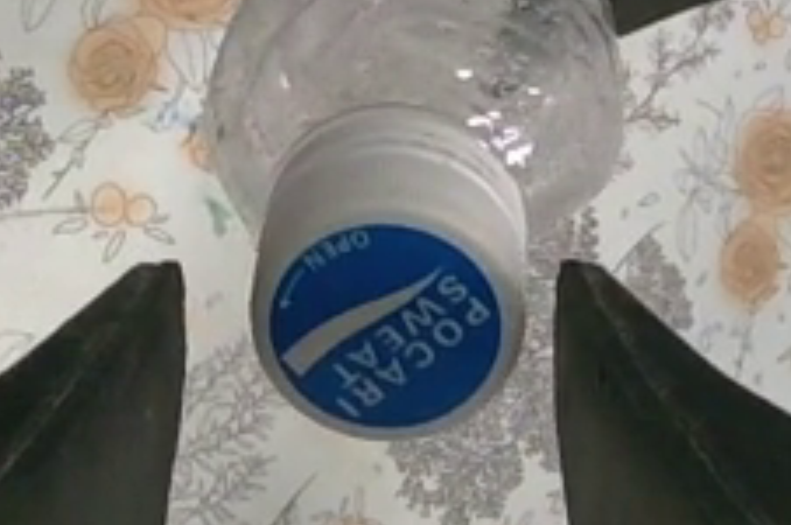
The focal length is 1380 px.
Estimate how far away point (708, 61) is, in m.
0.515
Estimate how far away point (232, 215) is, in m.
0.439
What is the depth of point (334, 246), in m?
0.143
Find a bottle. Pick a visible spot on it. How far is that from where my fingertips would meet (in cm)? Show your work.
Where the fingertips would meet: pixel (366, 297), depth ~ 14.9 cm
Bottle: pixel (414, 103), depth ~ 17.5 cm
Ahead = object depth - fingertip depth = 17.5 - 14.9 = 2.6 cm
Right of the fingertips ~ 0.6 cm
Down from the fingertips ~ -2.1 cm
Total distance = sqrt(ahead**2 + right**2 + down**2) = sqrt(2.6**2 + 0.6**2 + (-2.1)**2) = 3.4 cm
